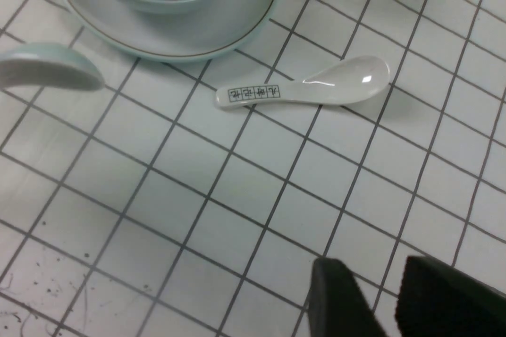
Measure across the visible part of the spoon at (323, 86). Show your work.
Actual span ≈ 12.2 cm
Endpoints: (233, 107), (388, 72)
Span in pixels = √((388 - 233)² + (107 - 72)²) = 159 px
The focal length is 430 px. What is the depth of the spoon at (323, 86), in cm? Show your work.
Distance from the camera = focal length × actual span / span in pixels = 430 × 12.2 / 159 = 33.0 cm
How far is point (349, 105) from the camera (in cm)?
35.3
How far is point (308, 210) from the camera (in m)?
0.33
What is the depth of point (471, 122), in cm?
36.8
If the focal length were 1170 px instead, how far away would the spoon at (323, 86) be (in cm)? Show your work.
Distance from the camera = focal length × actual span / span in pixels = 1170 × 12.2 / 159 = 89.8 cm
